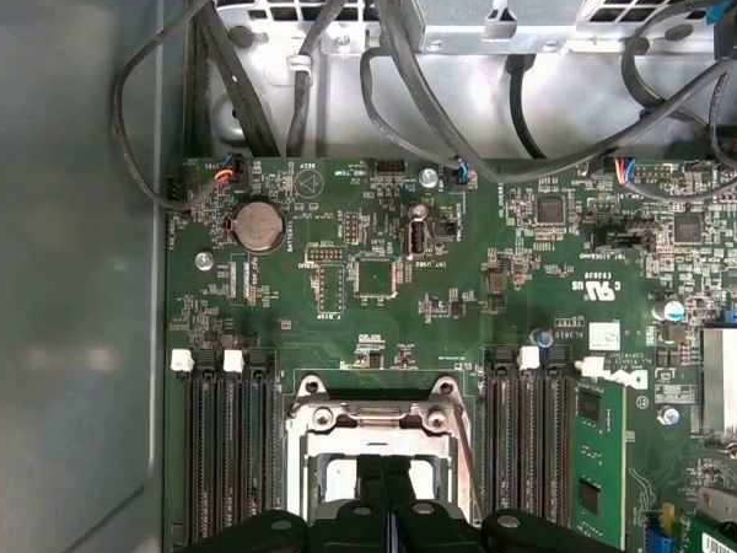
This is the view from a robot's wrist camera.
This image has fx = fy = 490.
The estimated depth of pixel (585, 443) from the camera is 18.8 centimetres.
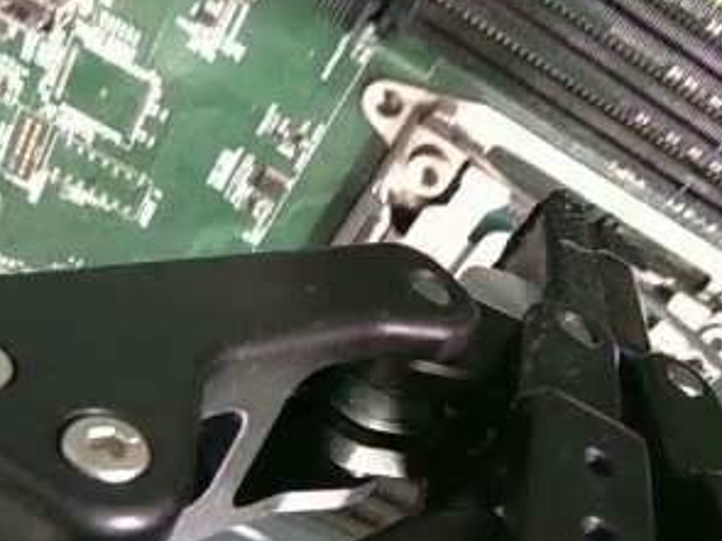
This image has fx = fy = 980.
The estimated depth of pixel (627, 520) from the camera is 8.2 centimetres.
